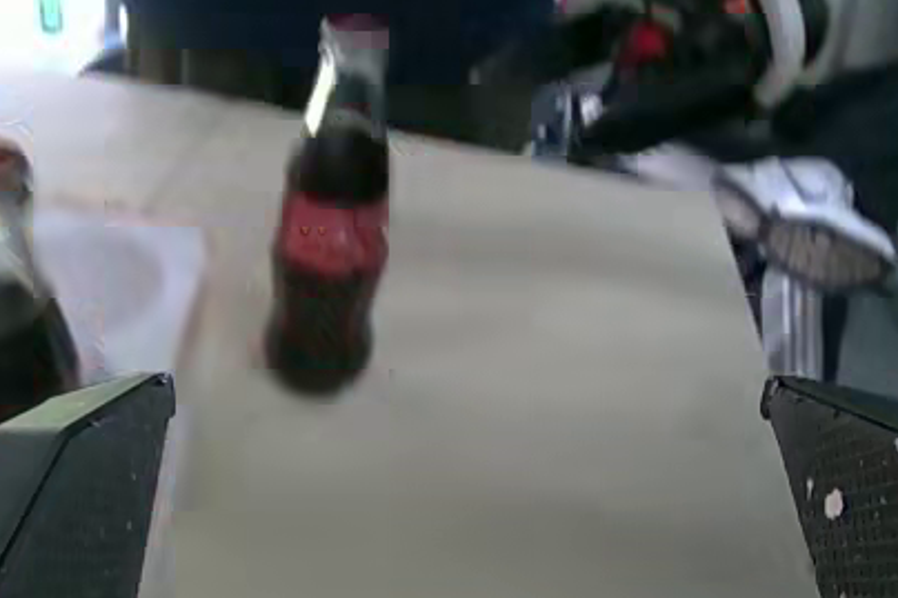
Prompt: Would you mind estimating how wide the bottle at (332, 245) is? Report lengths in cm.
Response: 4.5 cm

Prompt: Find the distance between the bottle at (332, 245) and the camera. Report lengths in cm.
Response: 38.5 cm

